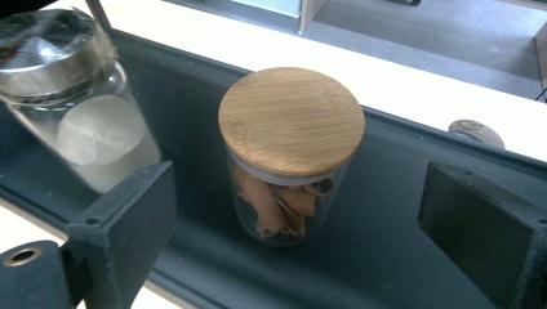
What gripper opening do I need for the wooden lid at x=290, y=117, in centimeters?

I'd say 6.6 centimeters.

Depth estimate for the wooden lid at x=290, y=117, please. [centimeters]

Its depth is about 12.9 centimeters.

